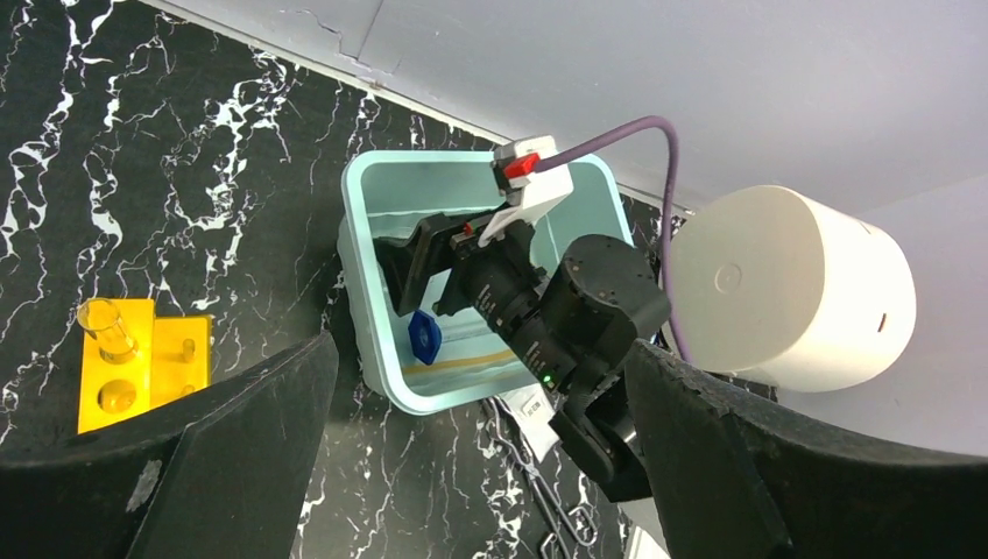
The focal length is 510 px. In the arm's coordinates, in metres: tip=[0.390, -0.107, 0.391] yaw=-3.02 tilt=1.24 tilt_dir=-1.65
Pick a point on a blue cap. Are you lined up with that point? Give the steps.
Blue cap: pixel (424, 335)
Going straight down, the gripper lands at: (280, 412)
Gap right in the image ≈ 0.125 m
Gap up in the image ≈ 0.079 m
Image right, in the arm's axes = (cos(yaw), sin(yaw)) = (cos(-3.02), sin(-3.02)) = (-0.993, -0.121)
Image up, in the arm's axes = (-sin(yaw), cos(yaw)) = (0.121, -0.993)
Move = gap right × image right + gap up × image up = 0.125 × (-0.993, -0.121) + 0.079 × (0.121, -0.993) = (-0.115, -0.094) m
New position = tip + move = (0.390, -0.107) + (-0.115, -0.094) = (0.275, -0.201) m
Length of the move = √((-0.115)² + (-0.094)²) = 0.149 m
Lined up (within 0.02 m)? 0.149 ≥ 0.02, so no
